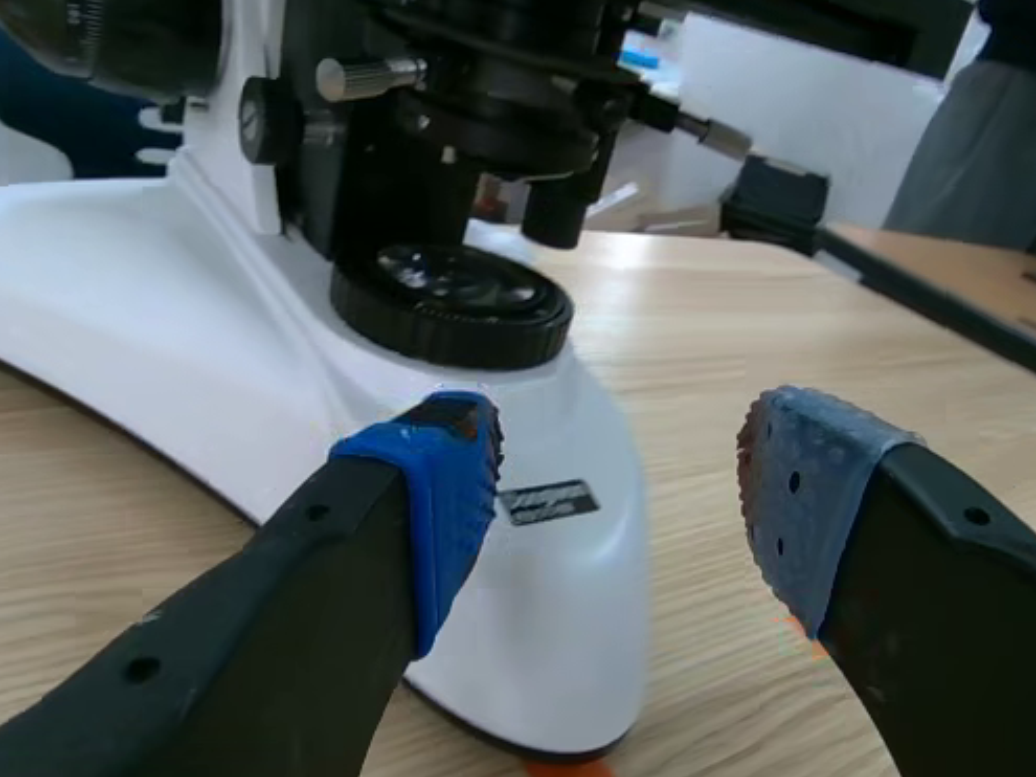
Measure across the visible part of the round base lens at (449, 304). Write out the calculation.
Actual size: about 6.1 cm
Edge pixels: (329, 292), (572, 318)
Size in pixels = sqrt((572 - 329)^2 + (318 - 292)^2) = 244 px
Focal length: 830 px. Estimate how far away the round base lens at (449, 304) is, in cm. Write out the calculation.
Distance from the camera = focal length * actual size / size in pixels = 830 * 6.1 / 244 = 20.8 cm
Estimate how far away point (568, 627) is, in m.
0.179
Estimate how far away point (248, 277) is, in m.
0.230
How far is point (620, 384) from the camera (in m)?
0.398
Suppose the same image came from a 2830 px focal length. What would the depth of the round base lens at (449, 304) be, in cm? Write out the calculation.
Distance from the camera = focal length * actual size / size in pixels = 2830 * 6.1 / 244 = 70.8 cm
